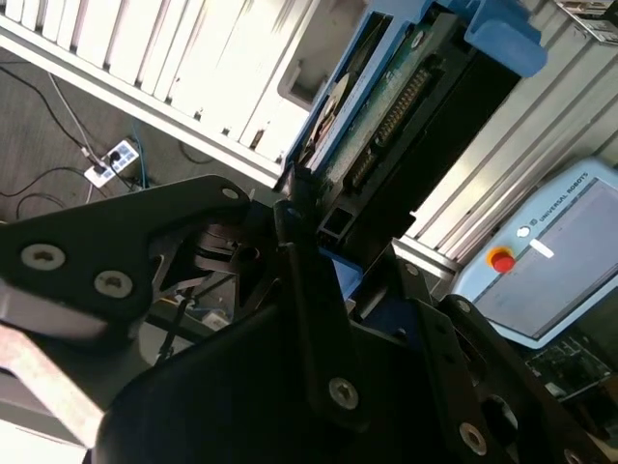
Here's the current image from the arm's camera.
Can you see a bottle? No
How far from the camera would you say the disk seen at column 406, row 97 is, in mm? Approximately 104 mm
